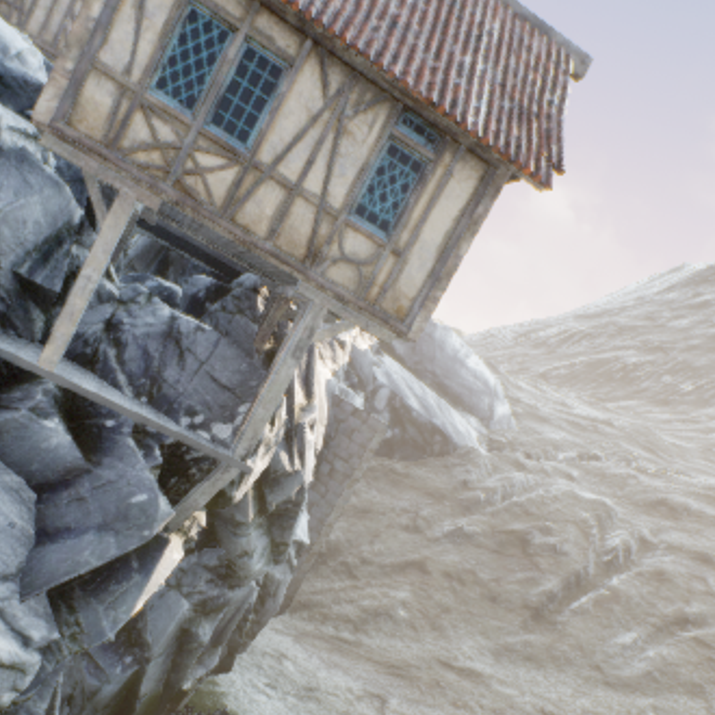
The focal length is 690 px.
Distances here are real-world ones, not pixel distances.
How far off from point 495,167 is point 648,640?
22511mm

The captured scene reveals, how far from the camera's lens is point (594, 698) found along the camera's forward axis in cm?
2239

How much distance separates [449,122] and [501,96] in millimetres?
1465

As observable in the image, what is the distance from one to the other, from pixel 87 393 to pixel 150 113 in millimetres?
4064

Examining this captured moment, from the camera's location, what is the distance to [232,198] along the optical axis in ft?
34.1

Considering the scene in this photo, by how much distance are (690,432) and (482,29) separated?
68223 millimetres

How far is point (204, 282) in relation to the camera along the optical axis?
14.7m

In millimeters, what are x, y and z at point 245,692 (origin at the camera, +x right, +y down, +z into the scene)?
(-3030, 9117, 17561)

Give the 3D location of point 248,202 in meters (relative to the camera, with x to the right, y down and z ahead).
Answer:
(-1.65, -2.20, 10.50)

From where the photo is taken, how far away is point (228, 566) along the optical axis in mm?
14896

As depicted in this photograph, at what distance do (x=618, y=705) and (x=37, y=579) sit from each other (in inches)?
796

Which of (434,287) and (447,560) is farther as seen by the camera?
(447,560)

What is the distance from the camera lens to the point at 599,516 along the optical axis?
35.7 m

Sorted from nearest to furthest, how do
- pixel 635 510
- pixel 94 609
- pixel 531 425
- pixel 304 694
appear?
pixel 94 609
pixel 304 694
pixel 635 510
pixel 531 425

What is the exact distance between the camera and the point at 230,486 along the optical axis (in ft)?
39.7

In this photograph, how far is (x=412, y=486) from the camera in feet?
114

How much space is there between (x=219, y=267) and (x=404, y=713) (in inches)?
529

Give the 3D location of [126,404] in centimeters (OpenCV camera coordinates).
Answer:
(-365, 77, 1063)

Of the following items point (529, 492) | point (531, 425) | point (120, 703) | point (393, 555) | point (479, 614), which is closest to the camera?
point (120, 703)

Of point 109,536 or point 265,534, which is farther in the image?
point 265,534

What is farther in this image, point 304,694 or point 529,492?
point 529,492

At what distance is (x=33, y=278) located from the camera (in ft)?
35.5

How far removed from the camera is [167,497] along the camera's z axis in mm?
11259
